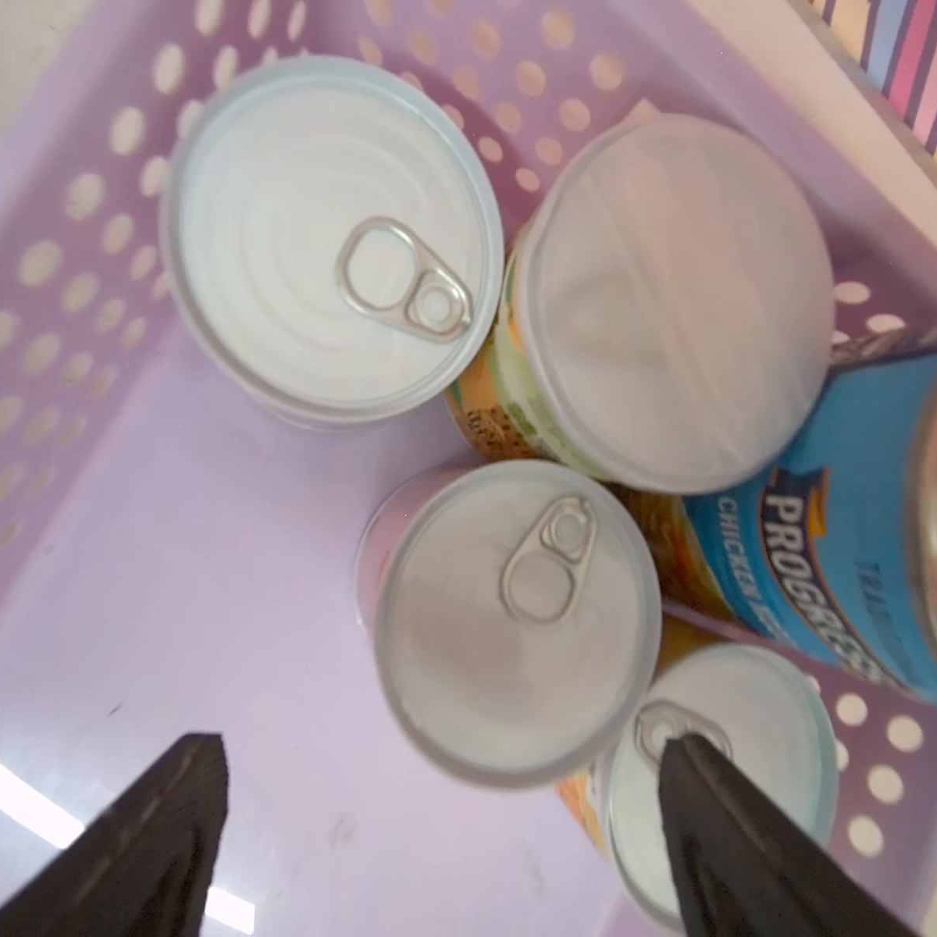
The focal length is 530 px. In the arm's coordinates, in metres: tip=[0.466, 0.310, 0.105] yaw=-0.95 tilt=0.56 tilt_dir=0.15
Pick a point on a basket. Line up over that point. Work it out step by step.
Basket: pixel (44, 548)
Going straight down, the gripper lands at: (427, 703)
Gap right in the picture ≈ -0.103 m
Gap up in the picture ≈ 0.029 m
Picture right, in the arm's axes = (cos(yaw), sin(yaw)) = (cos(-0.95), sin(-0.95)) = (0.582, -0.813)
Picture up, in the arm's axes = (-sin(yaw), cos(yaw)) = (0.813, 0.582)
Move = gap right × picture right + gap up × picture up = -0.103 × (0.582, -0.813) + 0.029 × (0.813, 0.582) = (-0.036, 0.101) m
Target = tip + move = (0.466, 0.310) + (-0.036, 0.101) = (0.430, 0.411) m
Length of the move = √((-0.036)² + 0.101²) = 0.107 m
Lined up to begin with (within 0.02 m)? 0.107 ≥ 0.02, so no
